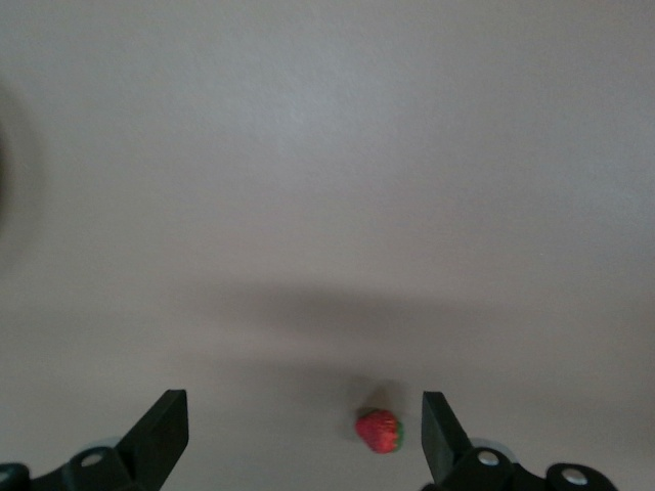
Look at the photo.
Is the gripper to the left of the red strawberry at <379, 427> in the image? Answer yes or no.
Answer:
yes
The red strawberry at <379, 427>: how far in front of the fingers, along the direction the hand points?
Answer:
13.3 centimeters or so.
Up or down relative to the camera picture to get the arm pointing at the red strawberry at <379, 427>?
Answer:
Shift down.
